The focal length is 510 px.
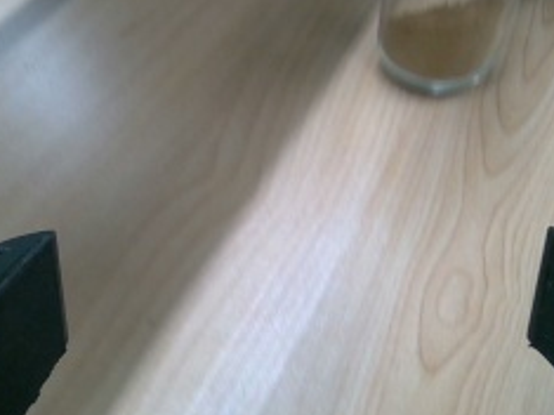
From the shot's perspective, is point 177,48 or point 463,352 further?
point 177,48

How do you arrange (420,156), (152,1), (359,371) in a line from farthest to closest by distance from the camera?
(152,1) → (420,156) → (359,371)

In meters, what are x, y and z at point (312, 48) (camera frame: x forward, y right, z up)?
(0.269, 0.018, 0.082)

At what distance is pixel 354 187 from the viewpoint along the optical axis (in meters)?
0.211

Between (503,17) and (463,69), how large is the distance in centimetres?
2.6

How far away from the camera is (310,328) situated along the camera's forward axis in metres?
0.175

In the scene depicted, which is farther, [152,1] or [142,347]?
[152,1]

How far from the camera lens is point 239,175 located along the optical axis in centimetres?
21.9

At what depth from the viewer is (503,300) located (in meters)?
0.180

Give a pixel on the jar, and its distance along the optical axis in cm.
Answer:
(446,31), 22.8 cm

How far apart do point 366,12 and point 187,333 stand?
0.200m

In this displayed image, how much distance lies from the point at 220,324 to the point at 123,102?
0.130 m

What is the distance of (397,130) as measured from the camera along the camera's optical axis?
0.759 ft

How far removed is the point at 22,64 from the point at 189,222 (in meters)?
0.144

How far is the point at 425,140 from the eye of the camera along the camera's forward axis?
22.8cm

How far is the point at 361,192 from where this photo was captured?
0.688 ft

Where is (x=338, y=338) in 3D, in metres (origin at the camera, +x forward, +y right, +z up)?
(0.173, 0.020, -0.044)

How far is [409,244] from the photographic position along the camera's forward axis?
0.194 m
